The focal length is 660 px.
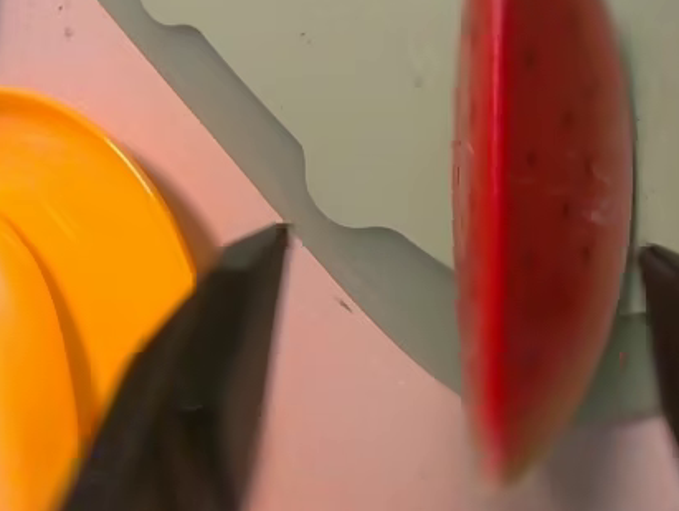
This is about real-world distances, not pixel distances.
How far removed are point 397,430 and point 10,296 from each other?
0.503 feet

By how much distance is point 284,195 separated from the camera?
22.9 centimetres

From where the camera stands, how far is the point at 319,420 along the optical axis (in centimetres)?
23.8

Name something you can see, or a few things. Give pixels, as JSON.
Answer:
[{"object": "wedge", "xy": [541, 272]}]

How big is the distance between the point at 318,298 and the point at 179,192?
0.063m

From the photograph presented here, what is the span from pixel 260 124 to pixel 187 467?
157 mm

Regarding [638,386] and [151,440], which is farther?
[638,386]

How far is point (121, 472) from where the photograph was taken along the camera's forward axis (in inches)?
2.95

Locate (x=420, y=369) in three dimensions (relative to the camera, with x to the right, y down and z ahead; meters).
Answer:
(0.027, 0.038, 0.218)

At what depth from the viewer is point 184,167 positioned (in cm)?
23.9

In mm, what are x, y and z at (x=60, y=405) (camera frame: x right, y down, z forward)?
(-102, 55, 256)

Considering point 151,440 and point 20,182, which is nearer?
point 151,440

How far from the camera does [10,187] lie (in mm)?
273

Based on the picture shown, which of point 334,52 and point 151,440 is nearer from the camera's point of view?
point 151,440

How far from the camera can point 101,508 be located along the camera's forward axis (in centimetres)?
7.2

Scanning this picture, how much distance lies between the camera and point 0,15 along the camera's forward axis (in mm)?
278

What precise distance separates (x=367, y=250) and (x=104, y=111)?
116 millimetres

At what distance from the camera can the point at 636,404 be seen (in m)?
0.182
